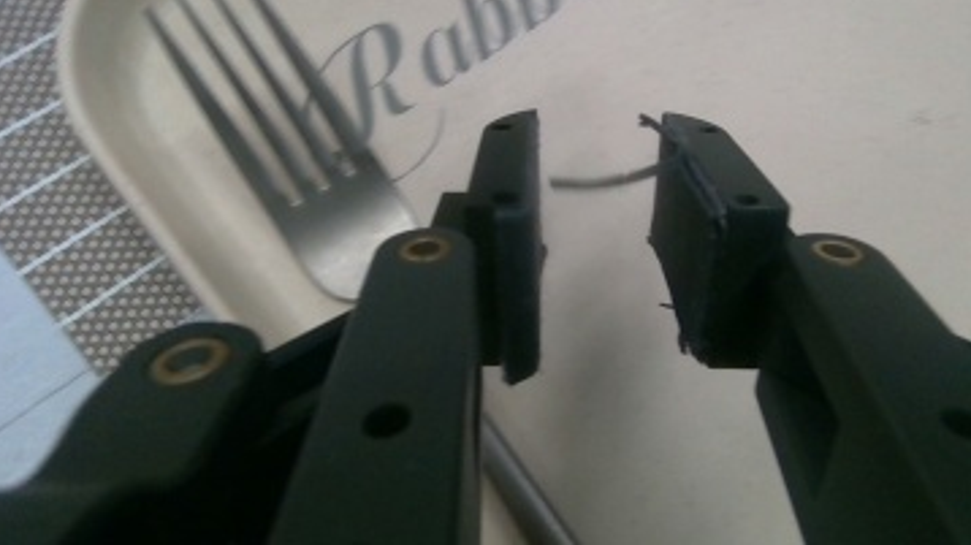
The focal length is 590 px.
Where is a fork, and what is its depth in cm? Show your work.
Pixel: (332, 202)
Endpoints: (234, 164), (334, 98)
Size in pixels = √((334 - 234)² + (164 - 98)²) = 120 px
True size ≈ 2.4 cm
Depth = focal length × true size / size in pixels = 590 × 2.4 / 120 = 11.8 cm
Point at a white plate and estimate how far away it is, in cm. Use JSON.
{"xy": [890, 33], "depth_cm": 15.3}
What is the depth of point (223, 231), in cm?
11.4
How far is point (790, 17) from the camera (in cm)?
14.8
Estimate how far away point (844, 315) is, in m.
0.067
